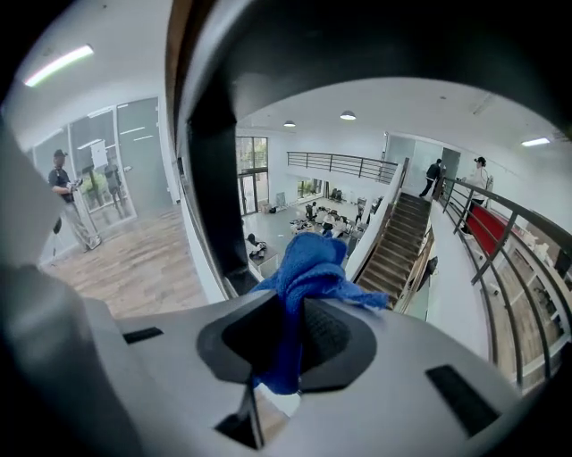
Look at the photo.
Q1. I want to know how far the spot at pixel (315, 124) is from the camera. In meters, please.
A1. About 5.839 meters from the camera.

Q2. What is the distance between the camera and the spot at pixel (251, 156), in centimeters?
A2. I'd estimate 677.3 centimeters.

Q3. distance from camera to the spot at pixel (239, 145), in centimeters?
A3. Around 614.8 centimeters.

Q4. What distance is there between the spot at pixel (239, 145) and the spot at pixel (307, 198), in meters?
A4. It comes to 6.309 meters.

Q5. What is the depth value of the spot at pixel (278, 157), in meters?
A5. It's roughly 7.639 meters from the lens.

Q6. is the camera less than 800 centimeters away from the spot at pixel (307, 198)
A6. no

